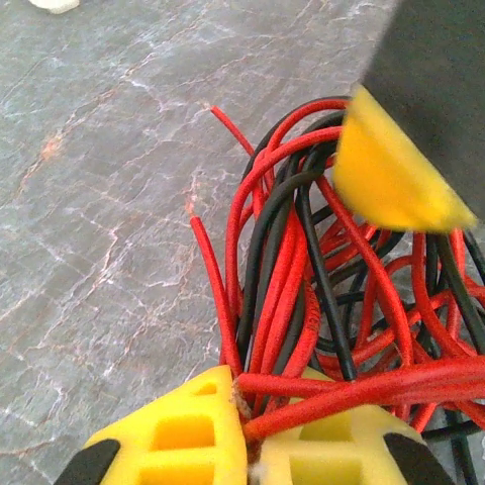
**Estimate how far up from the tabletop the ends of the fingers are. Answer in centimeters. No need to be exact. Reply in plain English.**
The tips are 4 centimetres up.

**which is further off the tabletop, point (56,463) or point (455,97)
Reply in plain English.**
Point (455,97) is higher.

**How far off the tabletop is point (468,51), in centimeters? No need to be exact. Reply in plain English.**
Its height is 10 centimetres.

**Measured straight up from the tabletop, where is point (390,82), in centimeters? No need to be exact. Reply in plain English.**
It's 10 centimetres up.

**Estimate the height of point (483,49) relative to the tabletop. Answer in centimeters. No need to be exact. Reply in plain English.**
Its height is 10 centimetres.

